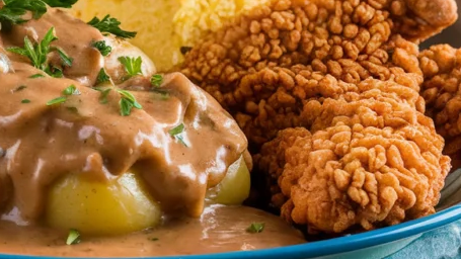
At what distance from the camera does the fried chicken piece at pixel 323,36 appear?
57.6 centimetres.
